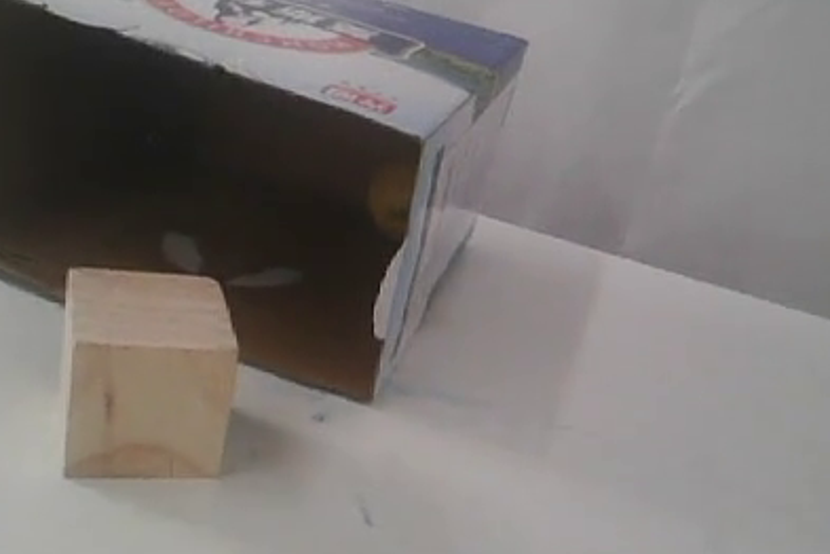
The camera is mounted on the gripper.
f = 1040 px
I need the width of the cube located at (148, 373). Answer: around 6.2cm
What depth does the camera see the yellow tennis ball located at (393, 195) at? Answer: around 42.9cm
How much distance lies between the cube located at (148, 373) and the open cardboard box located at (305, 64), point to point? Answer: around 17.0cm
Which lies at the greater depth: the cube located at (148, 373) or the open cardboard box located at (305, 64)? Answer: the open cardboard box
